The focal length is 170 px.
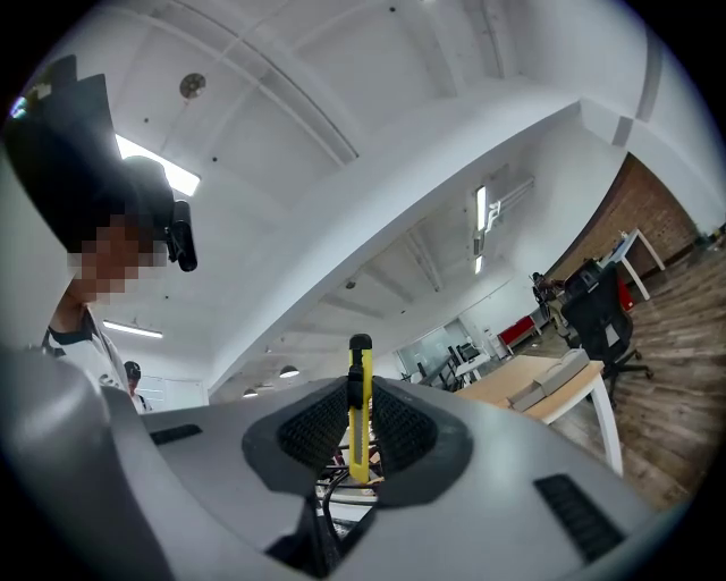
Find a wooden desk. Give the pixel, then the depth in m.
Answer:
[499, 388], 0.865 m

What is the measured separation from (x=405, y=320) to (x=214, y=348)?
6.622 m

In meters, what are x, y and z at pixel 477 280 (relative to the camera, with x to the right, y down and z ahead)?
(4.312, -0.468, 5.720)

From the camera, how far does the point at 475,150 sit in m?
0.998

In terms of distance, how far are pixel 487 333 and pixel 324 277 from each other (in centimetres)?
609.5

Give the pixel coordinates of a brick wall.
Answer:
(652, 204)

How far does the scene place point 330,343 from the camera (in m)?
6.695

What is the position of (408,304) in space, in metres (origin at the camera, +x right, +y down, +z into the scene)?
(1.972, 0.480, 7.045)

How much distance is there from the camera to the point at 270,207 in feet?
6.940

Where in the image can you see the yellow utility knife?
(357, 412)

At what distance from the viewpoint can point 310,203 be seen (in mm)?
2087

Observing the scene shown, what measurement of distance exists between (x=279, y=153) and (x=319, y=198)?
2.432 feet

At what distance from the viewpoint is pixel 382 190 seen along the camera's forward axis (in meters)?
1.431

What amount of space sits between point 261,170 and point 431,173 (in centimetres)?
194.9

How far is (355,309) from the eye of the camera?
5.493 meters

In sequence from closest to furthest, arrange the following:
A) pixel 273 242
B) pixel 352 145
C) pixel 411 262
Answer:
1. pixel 352 145
2. pixel 273 242
3. pixel 411 262

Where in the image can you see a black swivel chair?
(600, 322)

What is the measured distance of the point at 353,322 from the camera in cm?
638.1

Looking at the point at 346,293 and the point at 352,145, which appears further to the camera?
the point at 346,293

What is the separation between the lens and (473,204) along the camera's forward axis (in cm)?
323.6

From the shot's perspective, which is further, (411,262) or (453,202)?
(411,262)
